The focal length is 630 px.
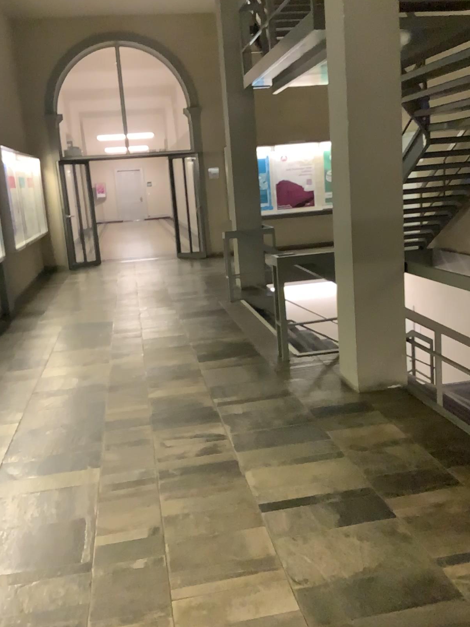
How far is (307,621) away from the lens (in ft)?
7.22

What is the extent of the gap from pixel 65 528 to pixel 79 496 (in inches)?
11.6

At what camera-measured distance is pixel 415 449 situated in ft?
11.3

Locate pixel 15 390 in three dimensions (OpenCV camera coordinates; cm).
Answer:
(-171, 60, 494)

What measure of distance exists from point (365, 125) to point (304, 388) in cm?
184

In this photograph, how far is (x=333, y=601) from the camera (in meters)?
2.29

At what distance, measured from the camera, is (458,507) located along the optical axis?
9.29 ft

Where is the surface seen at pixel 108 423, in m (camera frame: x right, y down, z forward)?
(-0.82, 0.72, 4.13)

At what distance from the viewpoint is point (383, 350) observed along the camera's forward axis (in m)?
4.38

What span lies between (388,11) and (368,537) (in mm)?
3147

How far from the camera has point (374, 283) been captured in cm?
431

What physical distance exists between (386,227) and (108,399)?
2.30 metres

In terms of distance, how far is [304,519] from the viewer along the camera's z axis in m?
2.83

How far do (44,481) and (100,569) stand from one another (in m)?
0.94

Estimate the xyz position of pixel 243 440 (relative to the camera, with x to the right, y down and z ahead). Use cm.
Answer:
(5, 75, 372)

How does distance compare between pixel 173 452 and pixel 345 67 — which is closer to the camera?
pixel 173 452

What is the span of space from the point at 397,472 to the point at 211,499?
0.95 meters

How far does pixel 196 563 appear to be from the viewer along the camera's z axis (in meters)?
2.57

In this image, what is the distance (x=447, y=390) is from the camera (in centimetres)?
388
